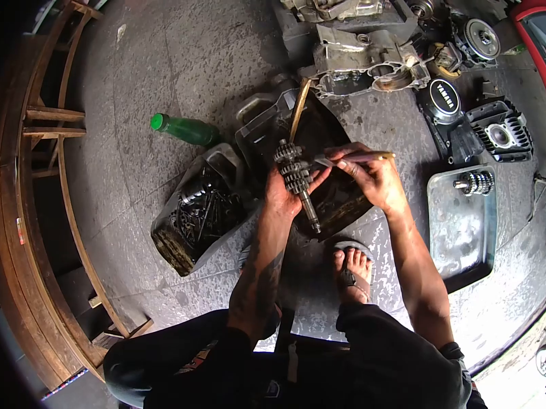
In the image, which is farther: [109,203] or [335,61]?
[109,203]

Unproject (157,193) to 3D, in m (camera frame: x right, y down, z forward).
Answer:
(-0.350, -0.032, 0.565)

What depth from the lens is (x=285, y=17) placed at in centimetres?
29.4

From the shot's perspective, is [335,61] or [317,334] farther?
[317,334]

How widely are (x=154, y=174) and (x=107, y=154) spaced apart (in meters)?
0.293

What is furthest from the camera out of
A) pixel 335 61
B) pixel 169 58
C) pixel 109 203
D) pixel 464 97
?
pixel 109 203

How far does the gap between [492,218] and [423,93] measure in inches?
16.43

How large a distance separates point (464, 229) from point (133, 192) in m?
1.019

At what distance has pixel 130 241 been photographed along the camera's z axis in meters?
0.622

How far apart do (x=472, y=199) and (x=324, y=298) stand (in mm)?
513

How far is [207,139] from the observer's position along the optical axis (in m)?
0.440

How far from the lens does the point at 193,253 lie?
21.25 inches

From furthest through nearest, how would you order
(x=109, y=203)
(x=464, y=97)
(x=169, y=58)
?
(x=109, y=203), (x=169, y=58), (x=464, y=97)

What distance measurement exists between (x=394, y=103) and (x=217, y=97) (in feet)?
1.479

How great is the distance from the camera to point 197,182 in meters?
0.470

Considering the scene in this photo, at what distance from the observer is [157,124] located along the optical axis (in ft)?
0.962

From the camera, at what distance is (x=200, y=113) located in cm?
50.7

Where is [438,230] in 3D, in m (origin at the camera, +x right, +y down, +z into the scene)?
(0.432, 0.070, 0.425)

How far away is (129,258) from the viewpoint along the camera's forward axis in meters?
0.635

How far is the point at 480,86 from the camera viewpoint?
30.9 cm

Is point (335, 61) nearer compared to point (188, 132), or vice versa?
point (335, 61)

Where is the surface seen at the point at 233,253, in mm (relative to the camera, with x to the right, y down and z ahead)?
(-107, 130, 545)

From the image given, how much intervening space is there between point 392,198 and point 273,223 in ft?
0.633
